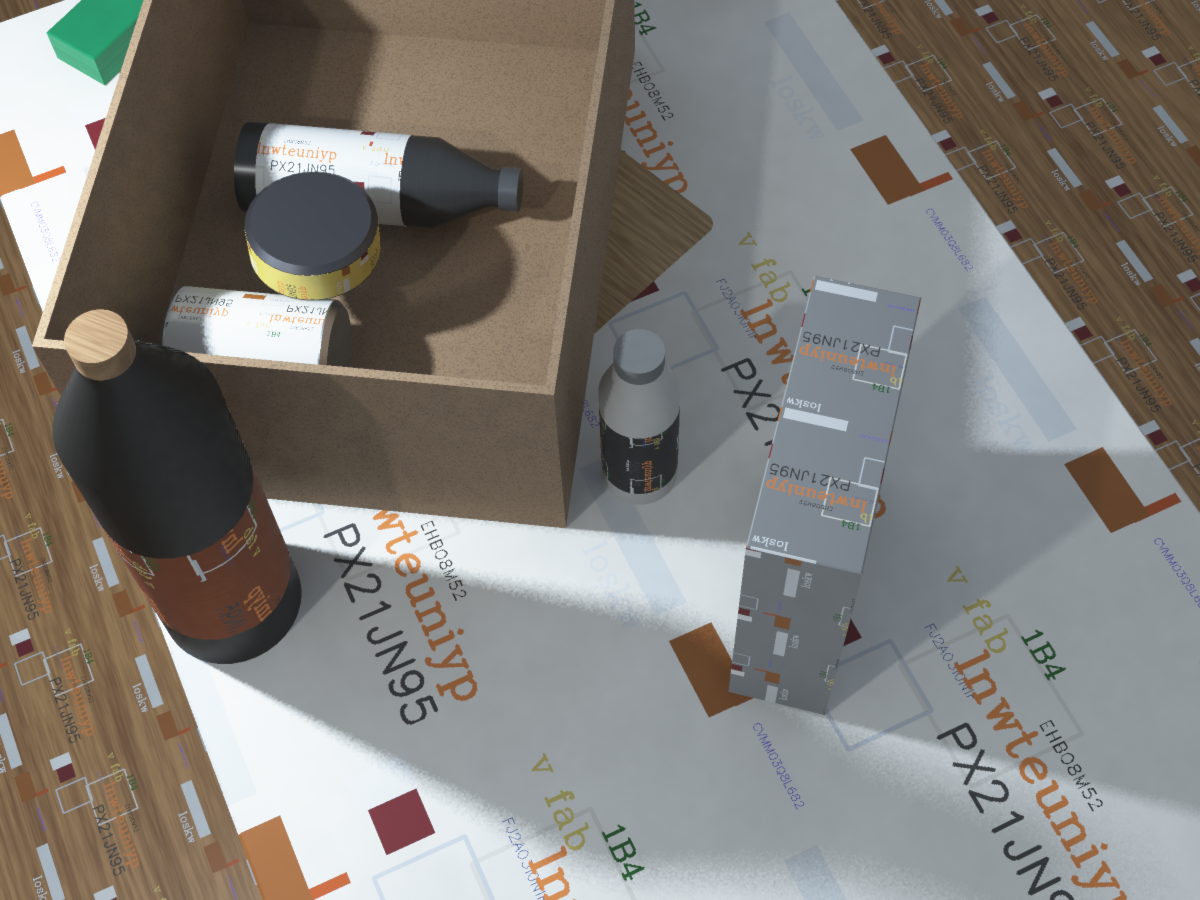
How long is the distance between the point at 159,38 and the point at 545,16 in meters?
0.29

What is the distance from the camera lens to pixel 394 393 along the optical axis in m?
0.99

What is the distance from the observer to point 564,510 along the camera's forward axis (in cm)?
109.7

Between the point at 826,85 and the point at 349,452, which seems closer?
the point at 349,452

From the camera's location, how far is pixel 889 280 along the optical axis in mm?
1204

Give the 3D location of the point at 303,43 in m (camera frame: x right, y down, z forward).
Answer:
(-0.223, -0.306, 1.314)

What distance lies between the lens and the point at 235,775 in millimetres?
1046

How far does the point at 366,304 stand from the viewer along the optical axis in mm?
1201

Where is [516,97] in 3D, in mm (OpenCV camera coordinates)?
(-62, -260, 1285)

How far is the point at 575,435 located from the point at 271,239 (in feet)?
0.76

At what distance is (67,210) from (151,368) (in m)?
0.45

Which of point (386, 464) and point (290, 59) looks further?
point (290, 59)

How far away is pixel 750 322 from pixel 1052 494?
23.1cm

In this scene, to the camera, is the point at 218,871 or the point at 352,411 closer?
the point at 352,411

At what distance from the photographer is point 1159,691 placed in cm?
105.8

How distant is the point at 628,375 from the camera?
3.296ft

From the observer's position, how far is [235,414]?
103.6cm
